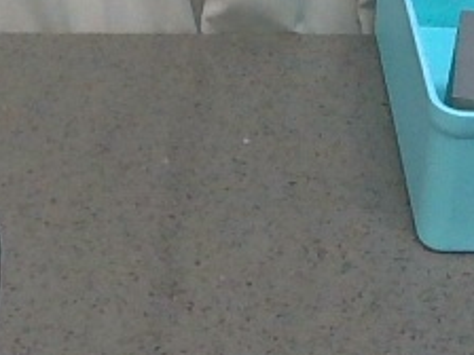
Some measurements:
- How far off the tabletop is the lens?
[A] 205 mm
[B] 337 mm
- [B] 337 mm
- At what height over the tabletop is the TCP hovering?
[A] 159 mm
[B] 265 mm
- [B] 265 mm
